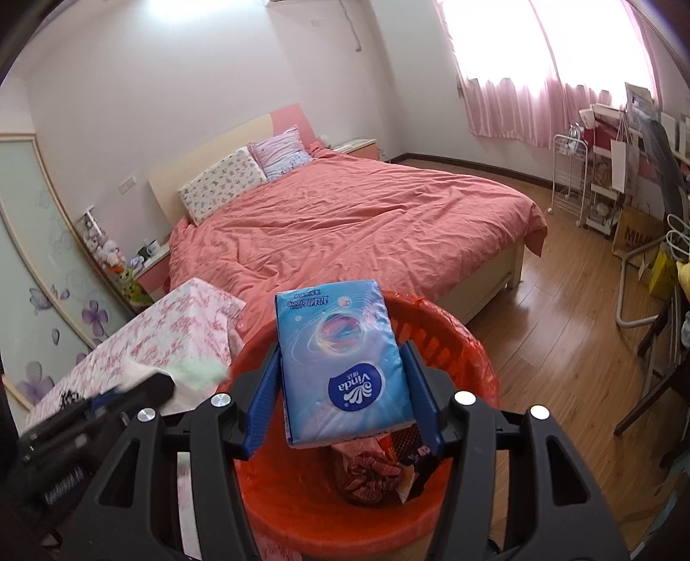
deeper of the point at <560, 220> and the point at <303, 89>: The point at <303, 89>
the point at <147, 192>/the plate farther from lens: No plate in view
depth at the blue tissue pack: 10.2 cm
the point at <290, 245> depth from viewpoint: 100.2 cm
